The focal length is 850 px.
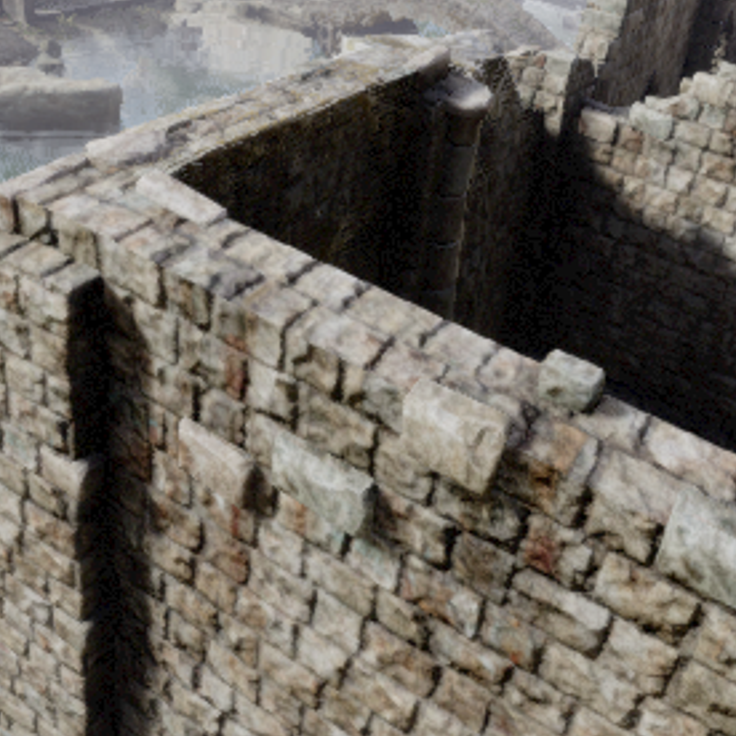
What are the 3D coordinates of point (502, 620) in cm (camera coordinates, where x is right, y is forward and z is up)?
(84, 537, -145)

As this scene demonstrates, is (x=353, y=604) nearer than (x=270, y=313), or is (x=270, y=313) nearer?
(x=270, y=313)

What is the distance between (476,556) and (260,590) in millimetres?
2129

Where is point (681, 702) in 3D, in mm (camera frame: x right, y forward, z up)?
(1723, 4835, -1773)

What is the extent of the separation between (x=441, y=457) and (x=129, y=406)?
2.78 metres

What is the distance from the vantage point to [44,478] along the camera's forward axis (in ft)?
23.6

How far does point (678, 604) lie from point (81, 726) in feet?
20.6

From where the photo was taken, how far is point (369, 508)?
5.44 m

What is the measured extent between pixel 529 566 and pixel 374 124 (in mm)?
5228

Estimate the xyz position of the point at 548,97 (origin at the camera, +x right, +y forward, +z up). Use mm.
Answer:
(2972, 13335, 4460)

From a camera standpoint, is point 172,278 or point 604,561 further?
point 172,278

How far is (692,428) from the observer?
590 inches

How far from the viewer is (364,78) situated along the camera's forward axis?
8.63 m

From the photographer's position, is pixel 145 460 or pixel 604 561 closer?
pixel 604 561

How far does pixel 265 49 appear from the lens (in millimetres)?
42007

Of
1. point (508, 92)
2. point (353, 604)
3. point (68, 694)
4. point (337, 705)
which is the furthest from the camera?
point (508, 92)

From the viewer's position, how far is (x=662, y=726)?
5.04 meters

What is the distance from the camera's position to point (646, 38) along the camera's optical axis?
1658cm

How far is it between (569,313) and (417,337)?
1095cm

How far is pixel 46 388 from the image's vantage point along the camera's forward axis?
21.5 feet

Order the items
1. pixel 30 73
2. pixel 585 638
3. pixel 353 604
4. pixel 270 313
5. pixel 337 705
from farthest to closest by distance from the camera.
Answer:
pixel 30 73
pixel 337 705
pixel 353 604
pixel 270 313
pixel 585 638

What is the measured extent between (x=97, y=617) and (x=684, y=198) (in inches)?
399

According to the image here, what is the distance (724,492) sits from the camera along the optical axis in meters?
4.47
